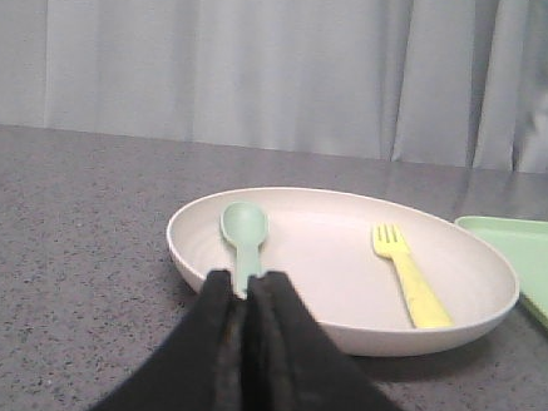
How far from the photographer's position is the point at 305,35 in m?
0.737

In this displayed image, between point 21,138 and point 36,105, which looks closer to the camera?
point 21,138

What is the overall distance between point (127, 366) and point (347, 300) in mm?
151

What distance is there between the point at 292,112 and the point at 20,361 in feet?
1.740

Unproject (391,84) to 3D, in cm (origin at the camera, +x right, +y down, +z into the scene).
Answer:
(14.7, -15.1, 76.7)

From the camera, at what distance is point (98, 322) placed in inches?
13.19

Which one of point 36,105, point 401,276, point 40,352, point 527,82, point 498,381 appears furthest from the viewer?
point 527,82

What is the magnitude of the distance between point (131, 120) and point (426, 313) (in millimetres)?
501

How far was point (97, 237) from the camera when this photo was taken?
0.447 m

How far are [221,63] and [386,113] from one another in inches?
8.58

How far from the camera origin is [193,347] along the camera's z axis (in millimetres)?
89

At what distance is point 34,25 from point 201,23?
194 millimetres

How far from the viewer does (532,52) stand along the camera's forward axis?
2.561ft

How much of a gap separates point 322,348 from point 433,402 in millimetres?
237

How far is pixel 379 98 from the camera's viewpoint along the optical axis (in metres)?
0.770

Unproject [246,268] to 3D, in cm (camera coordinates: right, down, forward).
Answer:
(-1.8, 4.1, 39.7)

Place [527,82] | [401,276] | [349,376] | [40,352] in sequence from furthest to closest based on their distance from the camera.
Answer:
[527,82], [401,276], [40,352], [349,376]

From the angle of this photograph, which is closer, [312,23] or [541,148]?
[312,23]

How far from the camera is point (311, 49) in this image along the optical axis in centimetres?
74.3

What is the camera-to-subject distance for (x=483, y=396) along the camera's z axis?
0.314 m

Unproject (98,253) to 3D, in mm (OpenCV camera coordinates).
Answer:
(-120, 33, 419)

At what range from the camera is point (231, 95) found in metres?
0.755

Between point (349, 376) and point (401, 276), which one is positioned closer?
point (349, 376)
